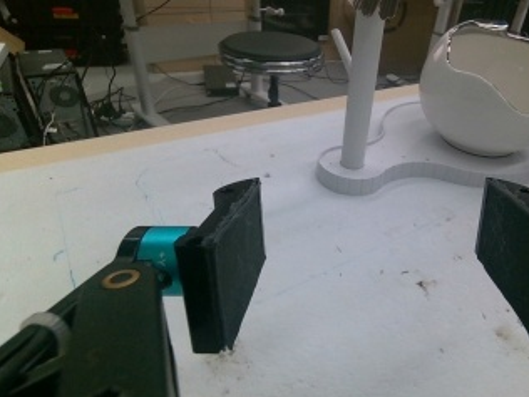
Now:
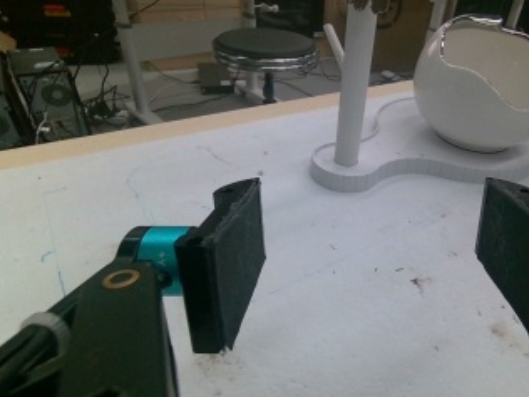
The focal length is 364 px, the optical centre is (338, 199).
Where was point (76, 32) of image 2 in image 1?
[83, 34]
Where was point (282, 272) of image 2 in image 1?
[288, 273]
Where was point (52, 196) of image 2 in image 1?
[63, 197]
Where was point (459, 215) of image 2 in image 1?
[464, 218]
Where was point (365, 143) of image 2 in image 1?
[371, 146]
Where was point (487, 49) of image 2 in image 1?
[493, 54]
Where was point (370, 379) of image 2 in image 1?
[376, 380]
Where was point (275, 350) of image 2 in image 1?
[282, 351]
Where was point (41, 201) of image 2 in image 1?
[52, 201]
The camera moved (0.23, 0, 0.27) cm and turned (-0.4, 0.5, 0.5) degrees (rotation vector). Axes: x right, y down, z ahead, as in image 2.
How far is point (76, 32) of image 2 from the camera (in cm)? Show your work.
Same point in image 1: (83, 34)
Lens distortion: small
With the camera's turn undone = (83, 34) rotated by (0.4, -0.5, -0.5) degrees = (76, 32)
Parallax in x = 76 - 76 = 0 px, too small to triangulate
Estimated depth ≈ 199.7 cm
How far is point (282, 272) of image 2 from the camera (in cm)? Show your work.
Same point in image 1: (288, 273)
Lens distortion: small
With the camera's turn undone = (288, 273) rotated by (0.4, -0.5, -0.5) degrees = (285, 271)
Parallax in x = 285 - 282 = 3 px, too small to triangulate
Estimated depth ≈ 21.4 cm
